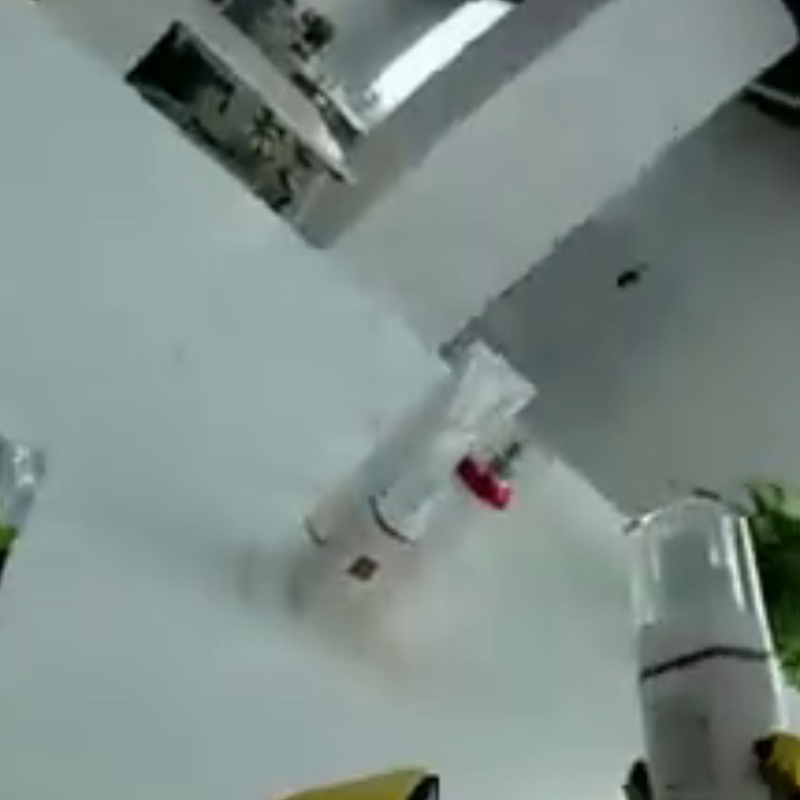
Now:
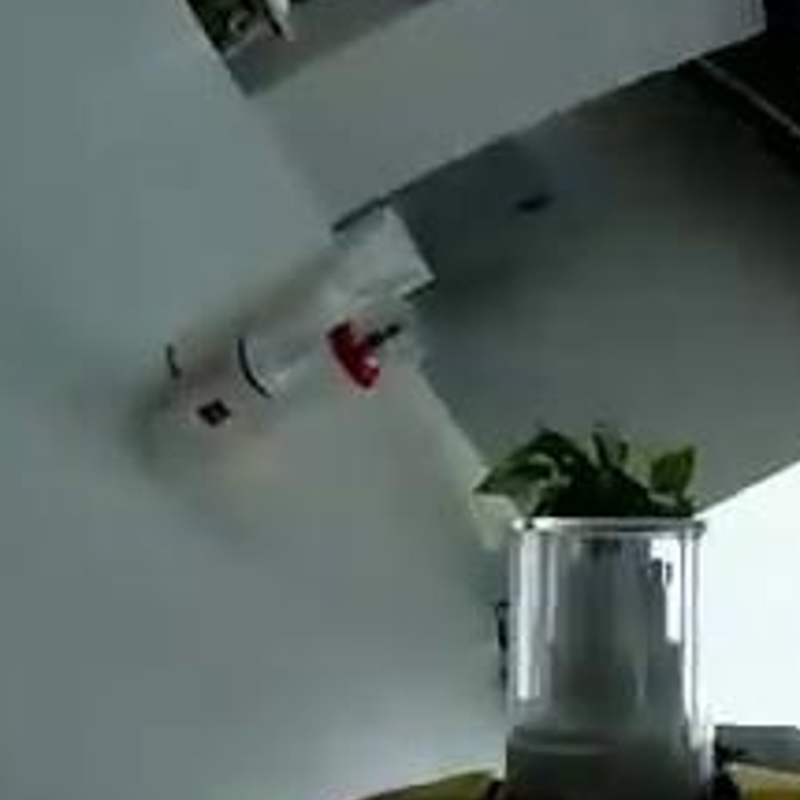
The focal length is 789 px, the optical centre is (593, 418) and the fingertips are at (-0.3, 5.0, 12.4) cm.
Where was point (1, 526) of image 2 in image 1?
[182, 716]
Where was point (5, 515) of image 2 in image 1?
[183, 705]
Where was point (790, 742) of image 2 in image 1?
out of view
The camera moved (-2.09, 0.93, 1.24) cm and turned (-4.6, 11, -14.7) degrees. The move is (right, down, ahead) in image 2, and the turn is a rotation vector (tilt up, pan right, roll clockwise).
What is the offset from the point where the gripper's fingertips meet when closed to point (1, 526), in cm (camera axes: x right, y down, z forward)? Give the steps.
Match in image 1: (182, 716)
Lens distortion: too large to triangulate
Depth by eye ≈ 23.7 cm
Right of the camera ≈ -22.6 cm
Down from the camera ≈ 4.1 cm
Offset = (right, down, depth) - fingertips = (-22.6, 4.1, 23.7) - (-0.3, 5.0, 12.4) = (-22.3, -0.9, 11.3) cm
Between the fingers? no
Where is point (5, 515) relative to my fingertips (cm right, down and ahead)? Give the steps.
Match in image 1: (183, 705)
Lens distortion: too large to triangulate
Depth by eye ≈ 24.3 cm
Right of the camera ≈ -22.9 cm
Down from the camera ≈ 3.8 cm
Offset = (right, down, depth) - fingertips = (-22.9, 3.8, 24.3) - (-0.3, 5.0, 12.4) = (-22.6, -1.2, 11.9) cm
Between the fingers? no
